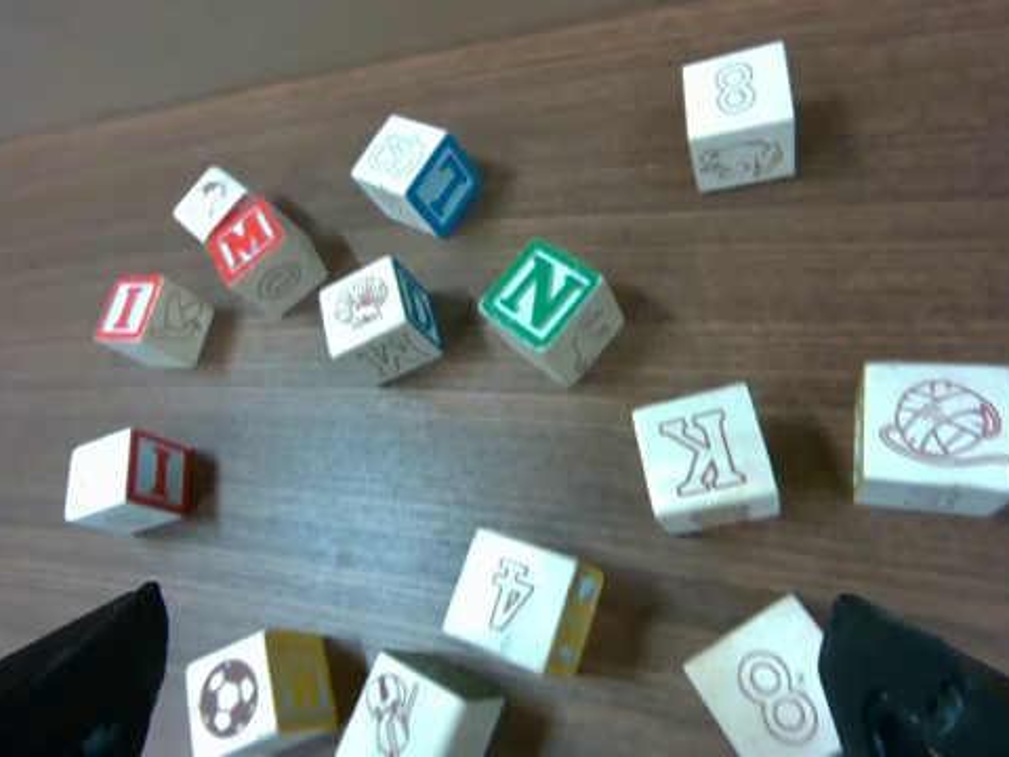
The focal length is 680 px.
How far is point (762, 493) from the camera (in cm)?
16.2
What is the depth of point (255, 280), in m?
0.27
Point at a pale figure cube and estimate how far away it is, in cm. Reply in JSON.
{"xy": [936, 411], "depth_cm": 15.3}
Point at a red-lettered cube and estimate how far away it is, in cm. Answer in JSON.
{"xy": [129, 495], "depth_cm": 24.4}
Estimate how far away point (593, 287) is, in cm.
19.9
